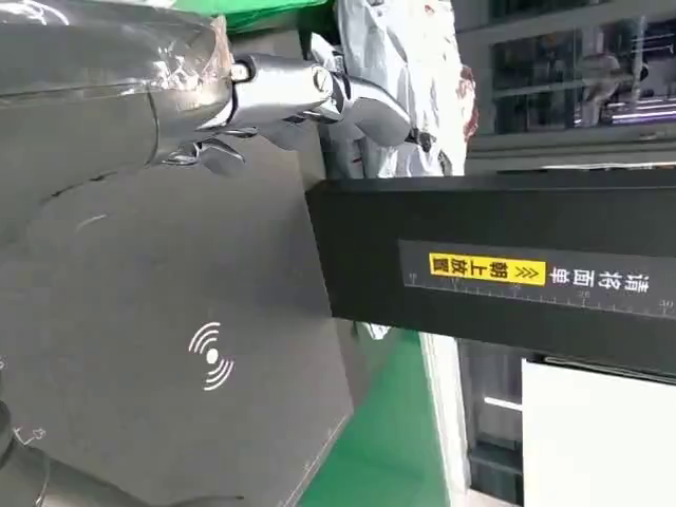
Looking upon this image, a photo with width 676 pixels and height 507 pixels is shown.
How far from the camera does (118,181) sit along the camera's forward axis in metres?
0.245

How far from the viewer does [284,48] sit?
36.6 cm

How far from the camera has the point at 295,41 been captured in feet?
1.246

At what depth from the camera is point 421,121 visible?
18.01 inches

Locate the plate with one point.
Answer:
(165, 337)
